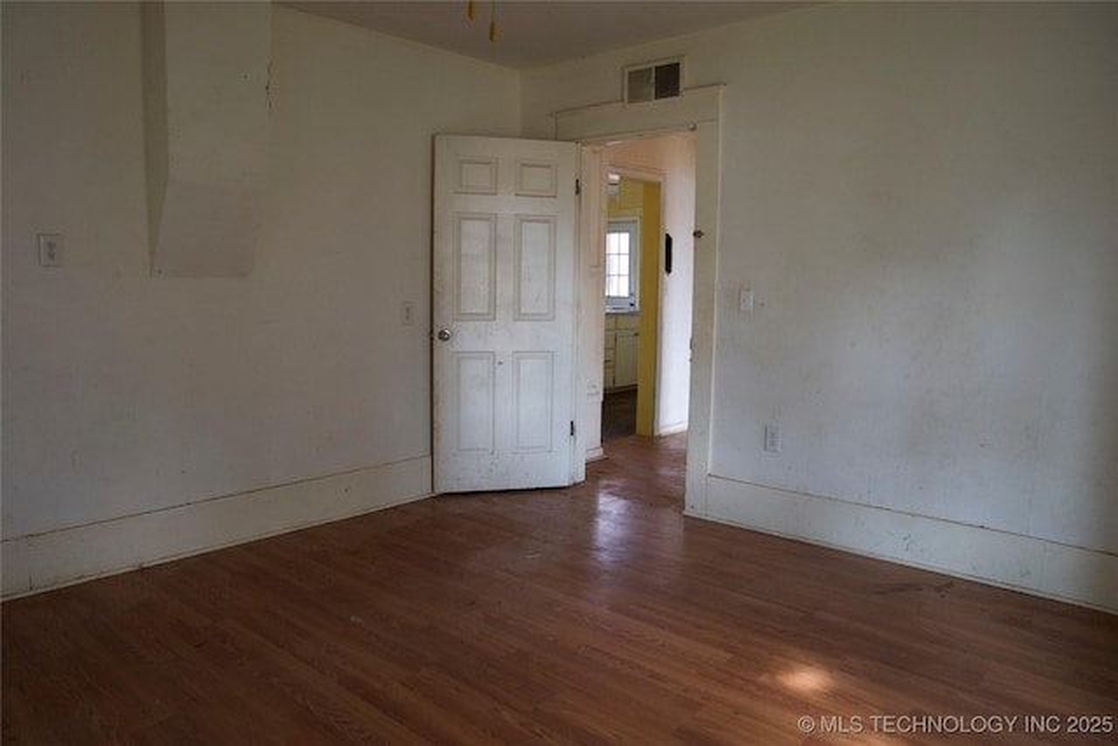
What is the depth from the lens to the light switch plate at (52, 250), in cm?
306.2
